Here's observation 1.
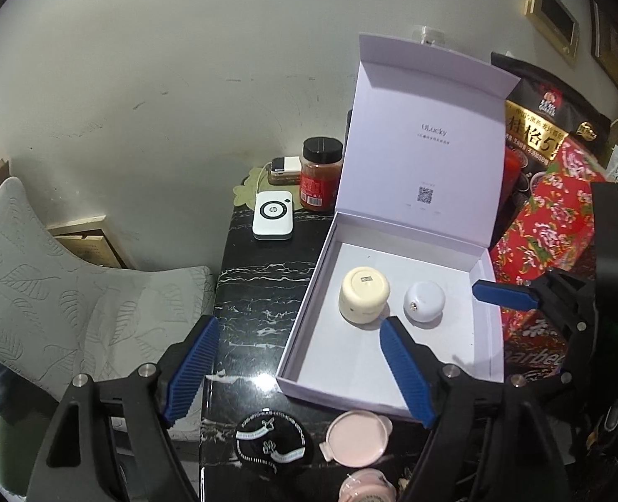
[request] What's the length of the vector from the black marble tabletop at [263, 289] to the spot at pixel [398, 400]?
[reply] approx. 209 mm
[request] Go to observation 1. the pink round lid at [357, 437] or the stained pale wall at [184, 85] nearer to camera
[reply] the pink round lid
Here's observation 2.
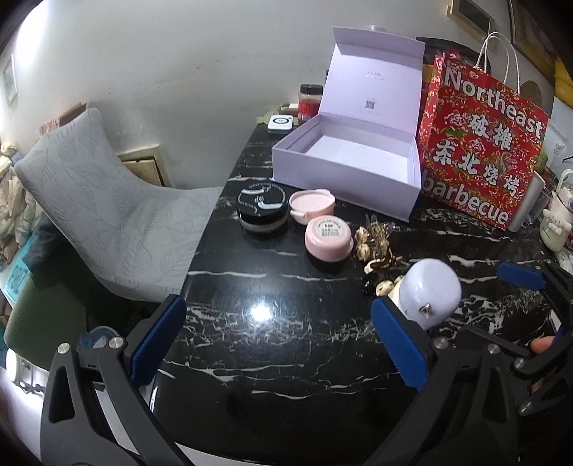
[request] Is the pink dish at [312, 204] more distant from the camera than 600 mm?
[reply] no
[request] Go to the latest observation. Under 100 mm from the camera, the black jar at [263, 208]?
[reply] no
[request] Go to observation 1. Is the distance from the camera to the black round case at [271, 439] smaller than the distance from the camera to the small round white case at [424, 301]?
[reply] yes
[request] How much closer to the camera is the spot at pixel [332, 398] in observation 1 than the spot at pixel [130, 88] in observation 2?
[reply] 371 mm
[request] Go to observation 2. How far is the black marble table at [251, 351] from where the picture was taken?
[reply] approx. 175 mm
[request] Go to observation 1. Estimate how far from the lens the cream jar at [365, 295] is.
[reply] approx. 254 mm
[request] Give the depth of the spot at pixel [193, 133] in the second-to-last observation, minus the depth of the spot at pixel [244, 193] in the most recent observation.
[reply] 151 mm
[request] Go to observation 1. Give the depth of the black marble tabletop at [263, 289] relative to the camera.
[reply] approx. 318 mm
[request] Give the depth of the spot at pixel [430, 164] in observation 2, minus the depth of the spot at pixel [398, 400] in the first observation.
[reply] 64 mm
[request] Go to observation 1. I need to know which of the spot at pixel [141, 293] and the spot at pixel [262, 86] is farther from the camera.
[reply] the spot at pixel [141, 293]
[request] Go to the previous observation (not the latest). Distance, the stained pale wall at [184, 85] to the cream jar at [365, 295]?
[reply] approx. 462 mm
